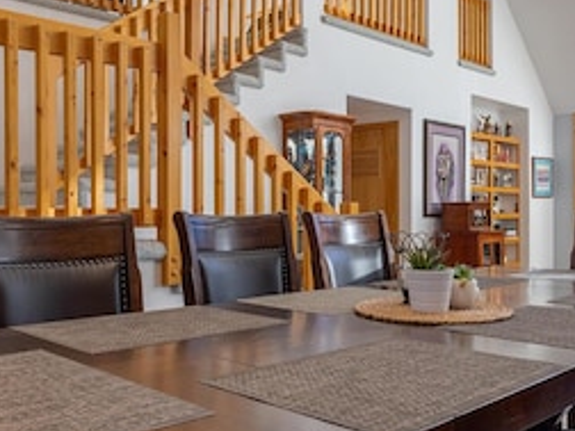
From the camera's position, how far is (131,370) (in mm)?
1036

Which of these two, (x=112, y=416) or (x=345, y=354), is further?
(x=345, y=354)

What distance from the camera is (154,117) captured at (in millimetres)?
3082

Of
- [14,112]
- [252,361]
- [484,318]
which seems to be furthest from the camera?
[14,112]

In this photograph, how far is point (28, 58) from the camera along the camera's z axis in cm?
546

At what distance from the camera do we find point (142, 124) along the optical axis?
2.73m

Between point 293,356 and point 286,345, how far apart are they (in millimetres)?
96

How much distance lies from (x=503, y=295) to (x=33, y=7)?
4.44 m

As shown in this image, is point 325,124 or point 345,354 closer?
point 345,354

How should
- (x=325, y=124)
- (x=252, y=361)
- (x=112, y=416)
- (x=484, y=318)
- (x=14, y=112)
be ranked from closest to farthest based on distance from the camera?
1. (x=112, y=416)
2. (x=252, y=361)
3. (x=484, y=318)
4. (x=14, y=112)
5. (x=325, y=124)

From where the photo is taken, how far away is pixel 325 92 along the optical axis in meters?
5.41

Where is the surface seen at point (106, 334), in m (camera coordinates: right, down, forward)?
(-0.35, 0.23, 1.34)

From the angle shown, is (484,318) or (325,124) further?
(325,124)

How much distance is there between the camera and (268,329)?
4.54 ft

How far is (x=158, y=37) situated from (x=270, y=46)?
2.32 m

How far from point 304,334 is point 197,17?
3.39m

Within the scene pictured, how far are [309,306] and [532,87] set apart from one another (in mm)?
7455

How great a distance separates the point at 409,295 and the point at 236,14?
391 centimetres

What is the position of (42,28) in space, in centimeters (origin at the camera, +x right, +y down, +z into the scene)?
(-88, -67, 245)

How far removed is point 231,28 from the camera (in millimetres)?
4931

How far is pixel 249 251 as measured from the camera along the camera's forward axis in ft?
7.16

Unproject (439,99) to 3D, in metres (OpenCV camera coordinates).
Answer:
(1.46, -1.12, 6.56)

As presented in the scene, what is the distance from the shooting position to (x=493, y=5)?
7.59 metres
